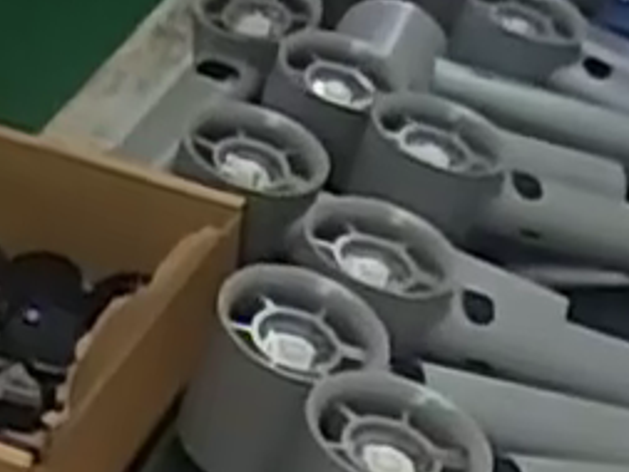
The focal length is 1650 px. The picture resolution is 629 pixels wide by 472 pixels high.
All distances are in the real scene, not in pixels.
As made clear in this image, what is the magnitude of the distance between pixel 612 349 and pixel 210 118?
17.4 cm

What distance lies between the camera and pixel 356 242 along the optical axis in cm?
58.9

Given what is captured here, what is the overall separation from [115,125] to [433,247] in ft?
0.647

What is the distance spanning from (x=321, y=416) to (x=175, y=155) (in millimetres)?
164

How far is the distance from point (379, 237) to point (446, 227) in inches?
1.59

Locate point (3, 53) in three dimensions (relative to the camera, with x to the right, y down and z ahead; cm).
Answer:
(-19.0, -11.2, 99.4)

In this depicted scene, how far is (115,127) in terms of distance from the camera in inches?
29.07

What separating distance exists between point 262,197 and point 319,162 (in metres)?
0.031

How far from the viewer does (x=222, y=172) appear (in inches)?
23.89

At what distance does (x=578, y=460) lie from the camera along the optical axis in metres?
0.532

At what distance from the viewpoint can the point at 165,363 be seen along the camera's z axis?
556 mm

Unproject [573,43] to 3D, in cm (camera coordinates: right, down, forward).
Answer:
(11.8, -8.8, 76.0)

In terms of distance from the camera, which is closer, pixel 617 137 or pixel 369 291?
pixel 369 291

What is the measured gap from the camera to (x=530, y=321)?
590 mm

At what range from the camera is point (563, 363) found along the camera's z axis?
582 mm

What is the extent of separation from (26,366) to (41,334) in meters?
0.016

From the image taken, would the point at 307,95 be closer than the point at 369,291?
No

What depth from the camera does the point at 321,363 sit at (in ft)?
1.765

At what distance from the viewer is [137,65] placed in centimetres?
79.3

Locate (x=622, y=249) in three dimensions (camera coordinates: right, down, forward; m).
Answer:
(0.124, 0.005, 0.673)
